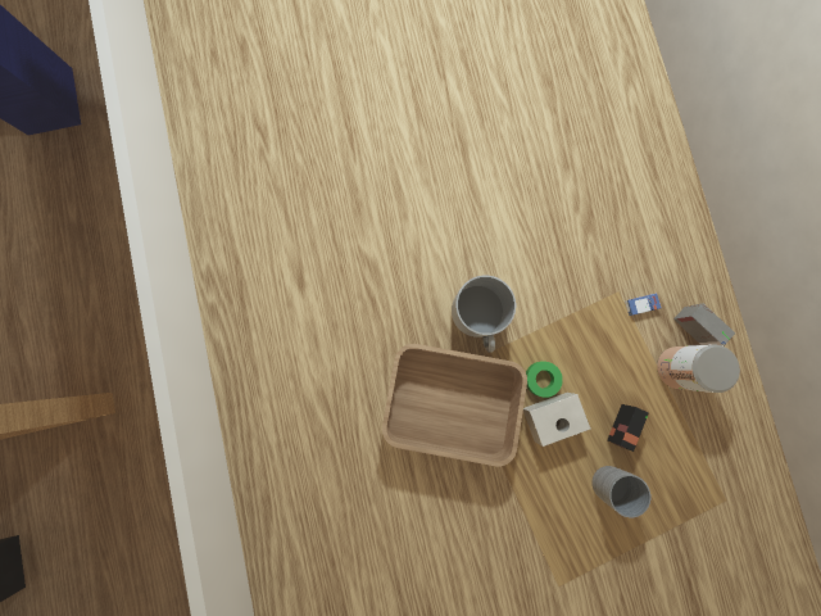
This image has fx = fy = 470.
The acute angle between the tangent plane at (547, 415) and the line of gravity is 90°.
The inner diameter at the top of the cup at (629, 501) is 6 cm.
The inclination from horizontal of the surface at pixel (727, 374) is 0°.
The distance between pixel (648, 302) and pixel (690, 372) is 15 cm.
